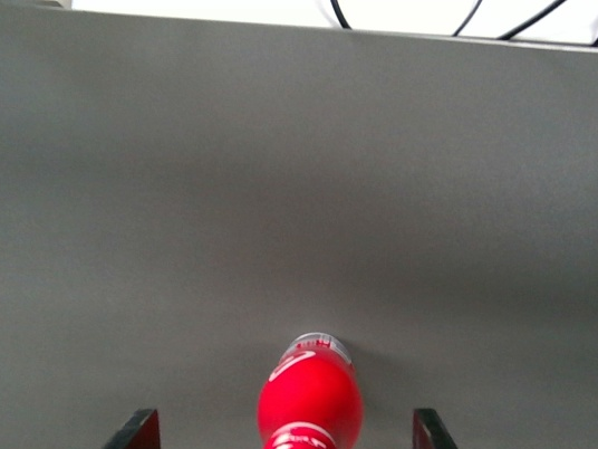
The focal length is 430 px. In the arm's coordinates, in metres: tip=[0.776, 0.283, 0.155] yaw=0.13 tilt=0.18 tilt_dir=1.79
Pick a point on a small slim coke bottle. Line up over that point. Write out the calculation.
Small slim coke bottle: at (309, 399)
Spot straight below the gripper: (281, 416)
Gap right in the image ≈ 0.009 m
Gap up in the image ≈ -0.001 m
Image right, in the arm's axes = (cos(yaw), sin(yaw)) = (cos(0.13), sin(0.13)) = (0.992, 0.130)
Image up, in the arm's axes = (-sin(yaw), cos(yaw)) = (-0.130, 0.992)
Move = gap right × image right + gap up × image up = 0.009 × (0.992, 0.130) + (-0.001) × (-0.130, 0.992) = (0.009, 0.000) m
Target = tip + move = (0.776, 0.283) + (0.009, 0.000) = (0.785, 0.283) m
Length of the move = √(0.009² + 0.000²) = 0.009 m
Already lined up (within 0.02 m)? 0.009 < 0.02, so yes
